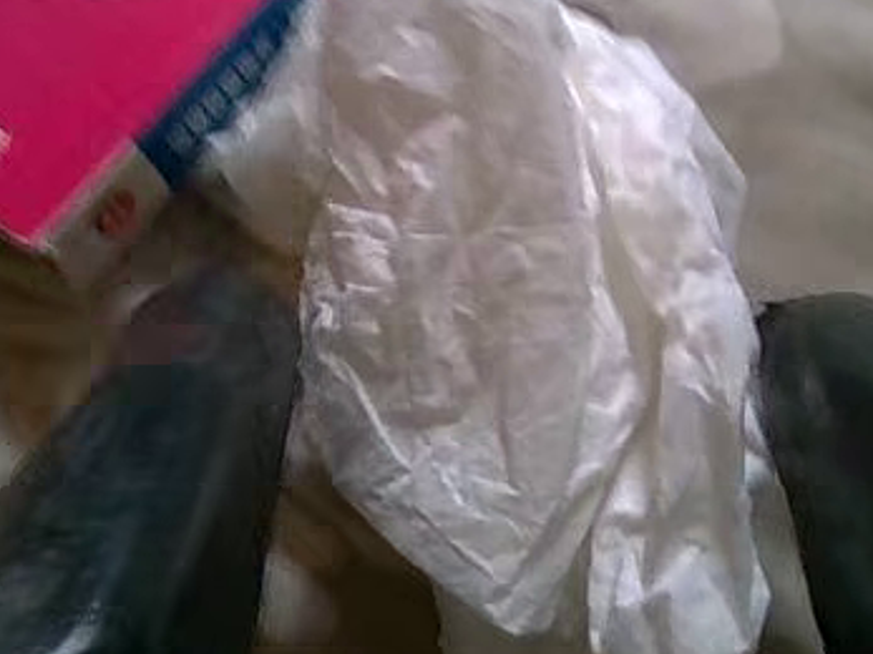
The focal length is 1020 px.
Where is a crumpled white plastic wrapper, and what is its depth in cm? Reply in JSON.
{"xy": [519, 360], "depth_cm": 9.5}
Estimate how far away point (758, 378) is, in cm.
10.0
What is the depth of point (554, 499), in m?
0.091
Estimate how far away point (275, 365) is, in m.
0.090
